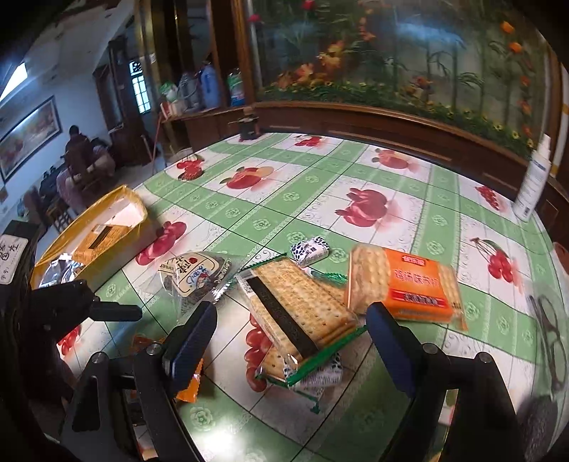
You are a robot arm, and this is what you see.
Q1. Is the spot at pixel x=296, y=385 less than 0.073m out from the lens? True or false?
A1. False

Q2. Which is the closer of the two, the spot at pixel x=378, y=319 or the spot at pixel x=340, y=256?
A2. The spot at pixel x=378, y=319

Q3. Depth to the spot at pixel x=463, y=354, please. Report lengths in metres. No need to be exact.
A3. 0.12m

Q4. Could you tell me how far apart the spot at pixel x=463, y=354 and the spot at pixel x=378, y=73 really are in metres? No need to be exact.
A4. 1.20m

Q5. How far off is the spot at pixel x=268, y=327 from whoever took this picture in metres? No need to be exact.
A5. 0.12m

